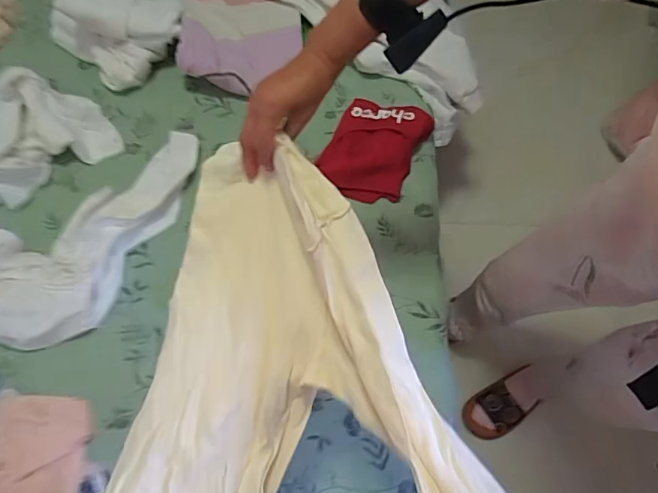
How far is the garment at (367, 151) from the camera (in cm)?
94.9
